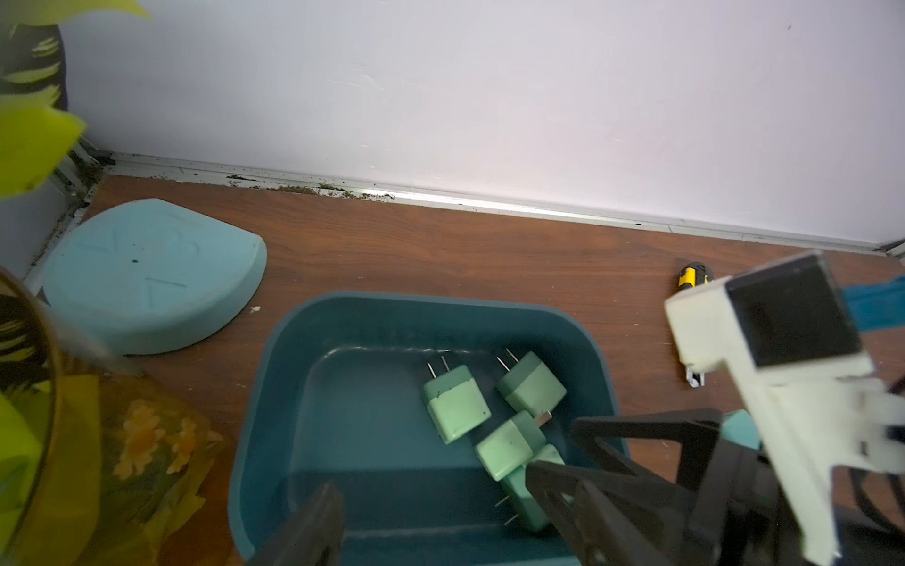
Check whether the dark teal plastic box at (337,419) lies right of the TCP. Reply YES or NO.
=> NO.
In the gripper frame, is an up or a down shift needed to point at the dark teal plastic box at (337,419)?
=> Down.
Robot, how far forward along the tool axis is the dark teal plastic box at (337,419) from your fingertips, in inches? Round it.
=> About 5 in.
